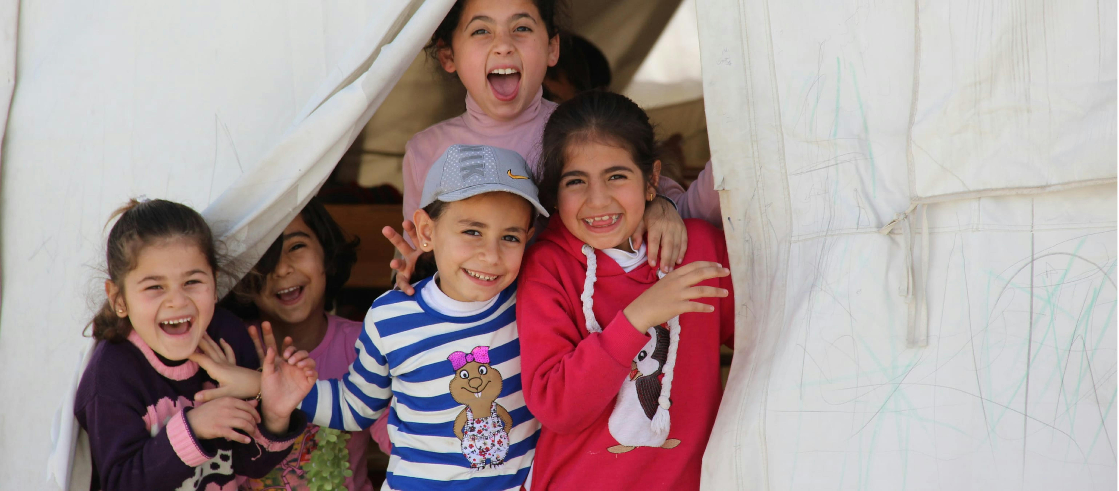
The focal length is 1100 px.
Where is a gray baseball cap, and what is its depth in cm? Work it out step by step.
Pixel: (478, 175)
Opposite edges: (428, 175), (532, 175)
Apparent span = 532 - 428 = 104 px
Physical span ≈ 15.8 cm
Distance from the camera = focal length * physical span / apparent span = 1100 * 15.8 / 104 = 167.1 cm
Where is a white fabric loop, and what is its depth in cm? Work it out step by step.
Pixel: (911, 273)
Opposite edges: (910, 204), (918, 347)
Apparent span = sqrt((918 - 910)^2 + (347 - 204)^2) = 143 px
Physical span ≈ 19.0 cm
Distance from the camera = focal length * physical span / apparent span = 1100 * 19.0 / 143 = 146.2 cm
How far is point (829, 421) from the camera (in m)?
1.483
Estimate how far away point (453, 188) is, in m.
1.656
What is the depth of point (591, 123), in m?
1.693
